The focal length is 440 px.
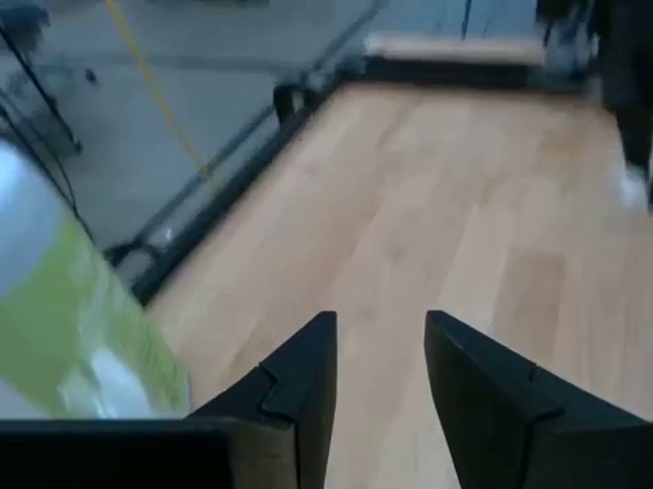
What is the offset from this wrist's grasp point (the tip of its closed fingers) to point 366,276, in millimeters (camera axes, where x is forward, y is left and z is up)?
(296, -24, -9)

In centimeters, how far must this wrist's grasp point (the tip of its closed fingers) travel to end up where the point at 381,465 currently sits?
22.0

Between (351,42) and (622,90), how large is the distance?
2.98 m

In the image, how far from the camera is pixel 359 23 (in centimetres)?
322.2

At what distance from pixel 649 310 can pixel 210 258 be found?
0.39m

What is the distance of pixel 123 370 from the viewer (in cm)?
20.1

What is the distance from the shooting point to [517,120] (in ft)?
1.77

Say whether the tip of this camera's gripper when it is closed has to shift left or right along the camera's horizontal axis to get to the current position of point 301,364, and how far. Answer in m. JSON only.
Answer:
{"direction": "left", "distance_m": 0.017}

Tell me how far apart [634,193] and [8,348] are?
378 mm

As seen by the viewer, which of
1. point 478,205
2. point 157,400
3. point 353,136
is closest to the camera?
point 157,400

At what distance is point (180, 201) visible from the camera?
202.2 centimetres

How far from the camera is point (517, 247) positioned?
39.7 cm

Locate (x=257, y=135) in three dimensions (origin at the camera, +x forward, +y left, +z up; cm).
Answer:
(234.4, 36.2, 57.8)

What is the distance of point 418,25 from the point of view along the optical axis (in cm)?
298.7

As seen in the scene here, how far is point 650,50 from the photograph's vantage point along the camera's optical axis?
0.880 feet

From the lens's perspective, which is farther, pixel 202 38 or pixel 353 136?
pixel 202 38

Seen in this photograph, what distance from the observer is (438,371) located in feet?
0.31

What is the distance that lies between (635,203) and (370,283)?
0.21m

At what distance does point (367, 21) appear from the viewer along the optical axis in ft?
10.55

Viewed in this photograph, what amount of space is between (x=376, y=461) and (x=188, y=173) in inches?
82.50

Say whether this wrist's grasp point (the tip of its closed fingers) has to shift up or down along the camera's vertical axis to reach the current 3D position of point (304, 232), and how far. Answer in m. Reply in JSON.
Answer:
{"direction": "up", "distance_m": 0.032}

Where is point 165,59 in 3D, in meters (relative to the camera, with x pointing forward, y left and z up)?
(3.366, 1.220, 1.406)

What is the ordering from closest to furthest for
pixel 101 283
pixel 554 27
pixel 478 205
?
pixel 101 283
pixel 478 205
pixel 554 27

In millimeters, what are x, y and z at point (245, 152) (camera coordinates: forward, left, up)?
(2231, 406, 461)

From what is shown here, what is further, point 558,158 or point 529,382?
point 558,158

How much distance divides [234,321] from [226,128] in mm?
2224
